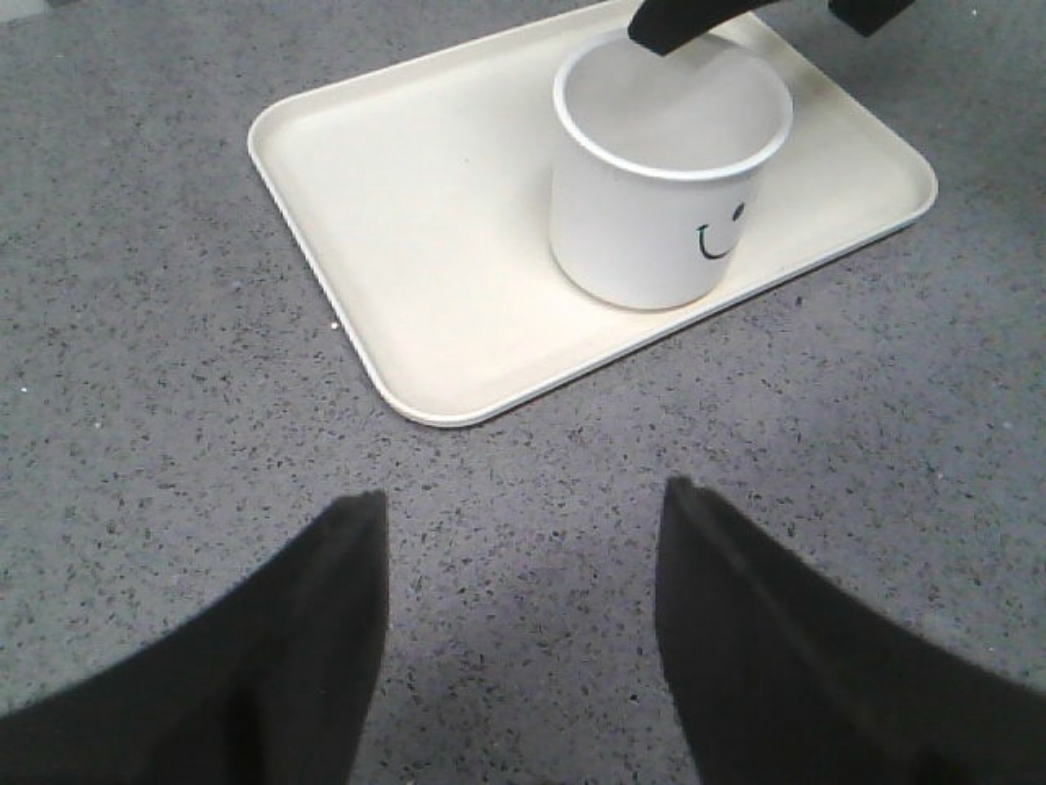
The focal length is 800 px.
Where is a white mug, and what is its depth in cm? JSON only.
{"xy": [670, 138], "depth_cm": 37.3}
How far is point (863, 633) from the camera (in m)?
0.077
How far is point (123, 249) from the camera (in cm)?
37.9
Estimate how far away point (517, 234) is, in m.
0.391
